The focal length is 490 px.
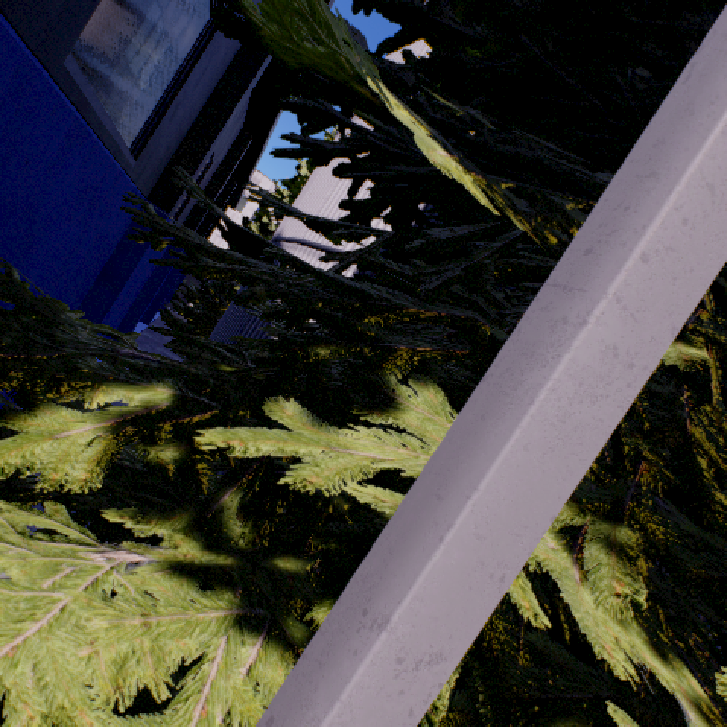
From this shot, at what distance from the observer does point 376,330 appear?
8.85 feet

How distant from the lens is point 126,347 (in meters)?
3.23

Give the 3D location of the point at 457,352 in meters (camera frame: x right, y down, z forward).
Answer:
(0.52, -0.05, 2.72)

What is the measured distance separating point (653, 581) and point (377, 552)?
2294 mm

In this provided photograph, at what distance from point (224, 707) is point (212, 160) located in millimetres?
18127

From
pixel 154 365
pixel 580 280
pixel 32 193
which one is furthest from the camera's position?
pixel 32 193

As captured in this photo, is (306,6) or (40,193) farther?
(40,193)

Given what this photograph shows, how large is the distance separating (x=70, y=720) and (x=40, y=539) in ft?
2.58

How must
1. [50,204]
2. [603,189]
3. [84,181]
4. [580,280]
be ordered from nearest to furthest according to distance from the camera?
[580,280] → [603,189] → [50,204] → [84,181]

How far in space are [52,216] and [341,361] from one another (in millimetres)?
4279

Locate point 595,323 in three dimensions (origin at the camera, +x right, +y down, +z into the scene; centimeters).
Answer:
(38, -6, 80)

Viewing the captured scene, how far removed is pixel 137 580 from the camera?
5.70ft

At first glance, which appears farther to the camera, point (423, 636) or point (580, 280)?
point (580, 280)

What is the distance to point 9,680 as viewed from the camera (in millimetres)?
1167

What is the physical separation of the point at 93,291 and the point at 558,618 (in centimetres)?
1026

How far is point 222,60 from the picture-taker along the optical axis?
9412 millimetres

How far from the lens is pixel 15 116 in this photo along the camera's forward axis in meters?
3.82

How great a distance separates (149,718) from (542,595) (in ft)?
8.32

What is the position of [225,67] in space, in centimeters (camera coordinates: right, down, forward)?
(-274, -585, 1008)

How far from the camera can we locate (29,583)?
149 cm

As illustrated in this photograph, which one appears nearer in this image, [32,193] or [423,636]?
[423,636]

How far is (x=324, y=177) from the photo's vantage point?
33.0 feet

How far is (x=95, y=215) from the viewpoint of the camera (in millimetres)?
7352
